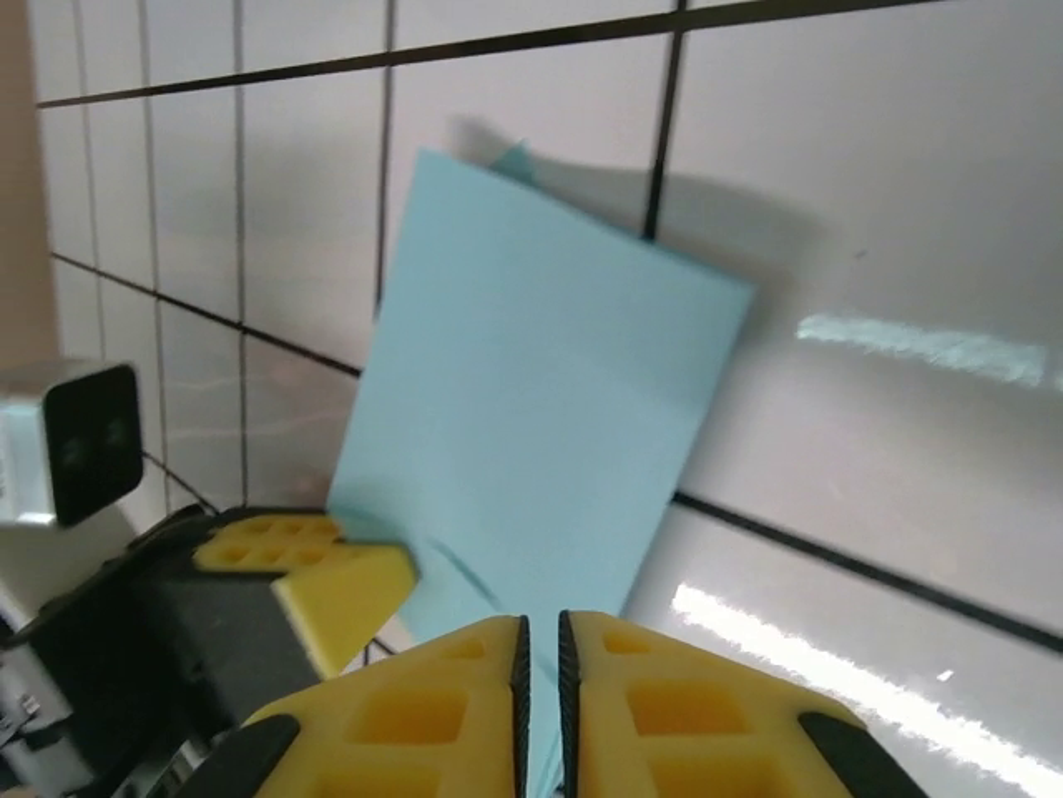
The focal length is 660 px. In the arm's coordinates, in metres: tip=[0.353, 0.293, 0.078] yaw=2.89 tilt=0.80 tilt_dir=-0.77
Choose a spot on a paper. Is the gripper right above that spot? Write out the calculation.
Paper: at (552, 349)
Going straight down, the gripper lands at: (745, 540)
Error right in the image ~ -0.050 m
Error up in the image ~ 0.042 m
Image right, in the arm's axes = (cos(yaw), sin(yaw)) = (cos(2.89), sin(2.89)) = (-0.969, 0.249)
Image up, in the arm's axes = (-sin(yaw), cos(yaw)) = (-0.249, -0.969)
Move = error right * image right + error up * image up = -0.050 * (-0.969, 0.249) + 0.042 * (-0.249, -0.969) = (0.038, -0.053) m
New position = tip + move = (0.353, 0.293) + (0.038, -0.053) = (0.391, 0.240) m
Distance to move = sqrt(0.038**2 + (-0.053)**2) = 0.065 m
Lined up (within 0.02 m)? 0.065 >= 0.02, so no
